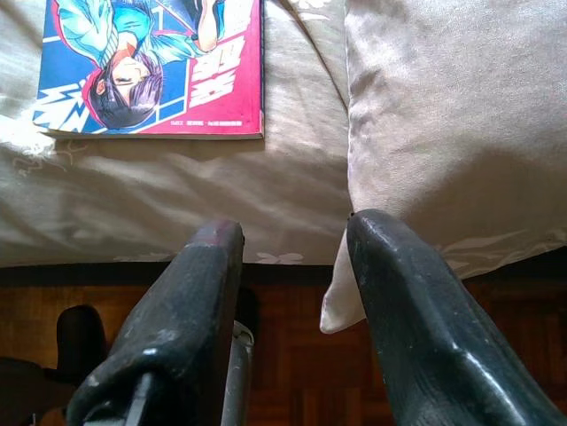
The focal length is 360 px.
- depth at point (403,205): 182 millimetres
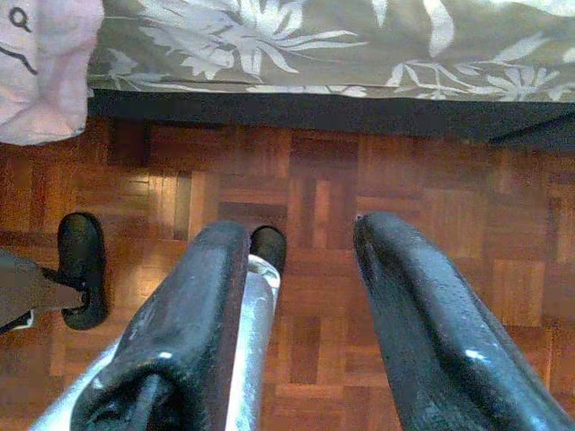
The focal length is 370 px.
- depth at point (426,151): 707 millimetres
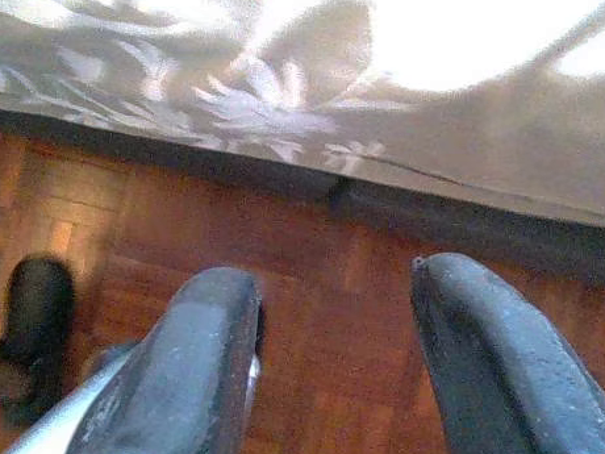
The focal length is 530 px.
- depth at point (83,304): 666 millimetres
